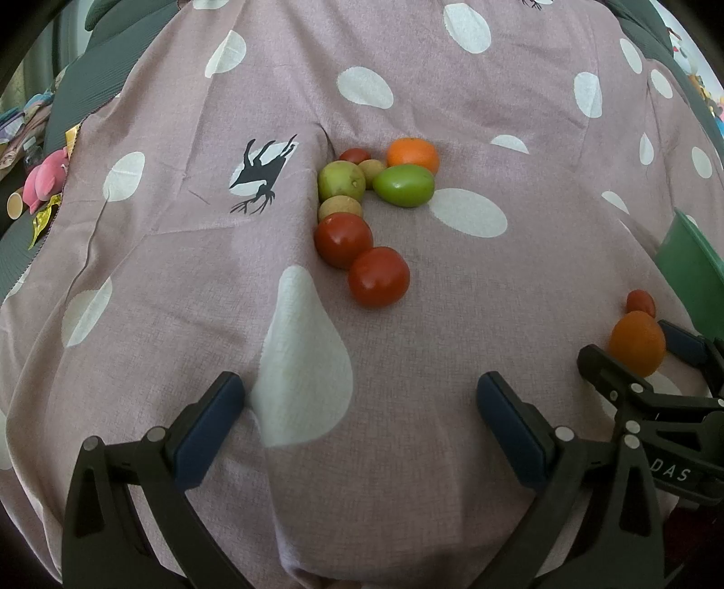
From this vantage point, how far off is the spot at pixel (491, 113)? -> I'd estimate 264 mm.
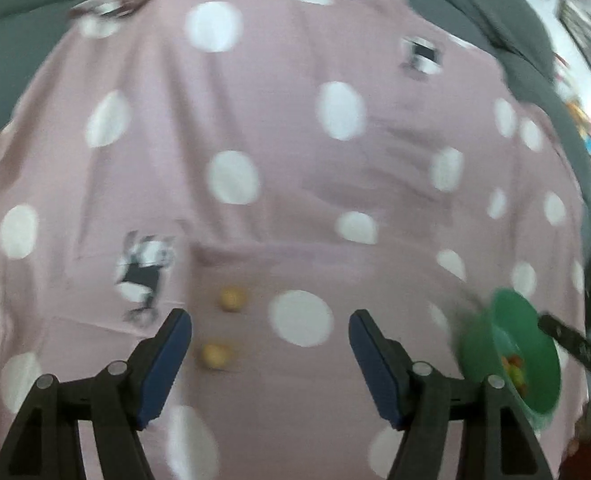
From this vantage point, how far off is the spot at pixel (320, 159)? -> I'd estimate 345 mm.
